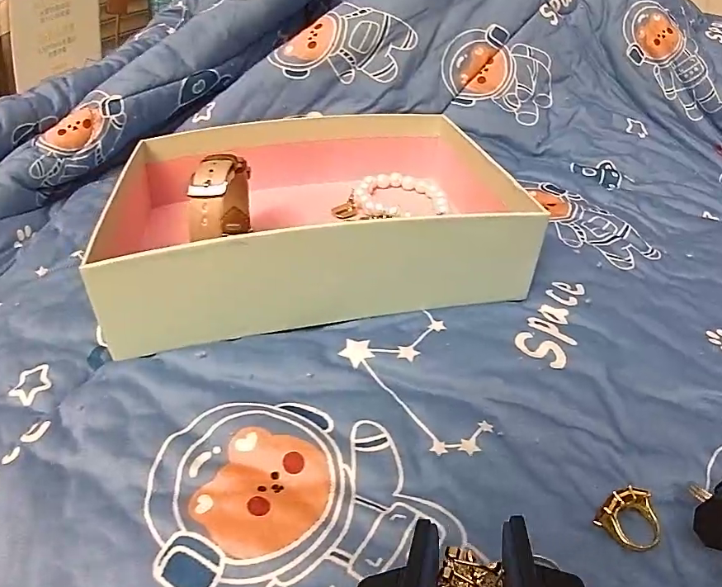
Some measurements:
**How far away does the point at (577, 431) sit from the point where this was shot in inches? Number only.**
6.8

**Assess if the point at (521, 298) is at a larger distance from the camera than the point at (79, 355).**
Yep.

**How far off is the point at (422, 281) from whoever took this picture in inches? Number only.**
8.6

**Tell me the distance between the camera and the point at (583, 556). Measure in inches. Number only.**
5.2

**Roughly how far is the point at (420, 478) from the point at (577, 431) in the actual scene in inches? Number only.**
2.6

